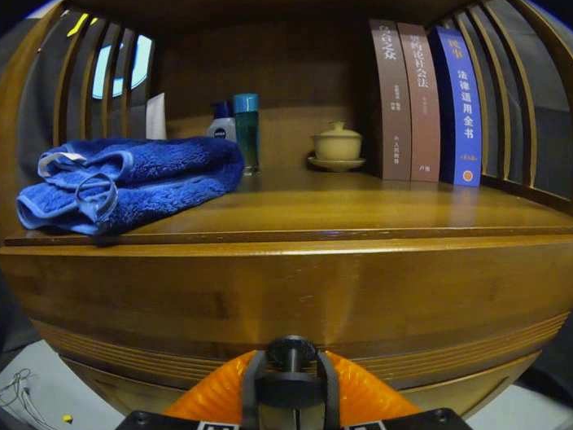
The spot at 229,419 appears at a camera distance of 6 cm.
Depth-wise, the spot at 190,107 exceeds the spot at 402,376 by 32 cm.
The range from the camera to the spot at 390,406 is 7 cm.
